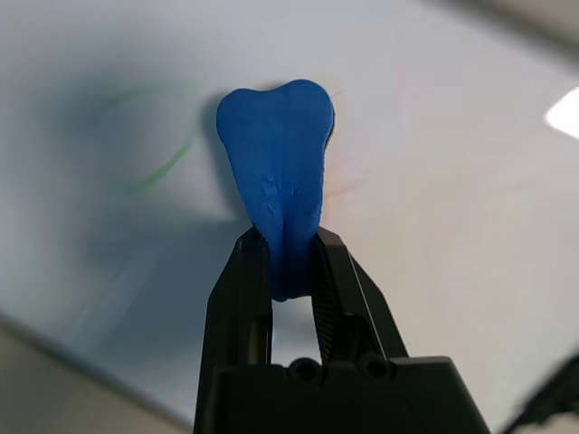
1. From the camera's viewpoint, is the spot at x=150, y=353 closer in than the blue eraser at pixel x=281, y=162? Write 1 for yes and 0 for no.
0
2. From the camera's viewpoint, is the spot at x=229, y=306 closer in than the spot at x=282, y=244? Write 1 for yes and 0 for no.
1
3. I'd like the distance from the camera to the spot at x=190, y=360.
Roughly 0.183 m.
4. Is the spot at x=424, y=373 in excess of 0.04 m from the lens? Write 1 for yes and 0 for no.
1
5. Which one is farther, camera-wise: the spot at x=450, y=391 or the spot at x=289, y=252?
The spot at x=289, y=252.
6. How far are the blue eraser at pixel x=281, y=162 and the spot at x=150, y=353 from each other?
Roughly 0.129 m.
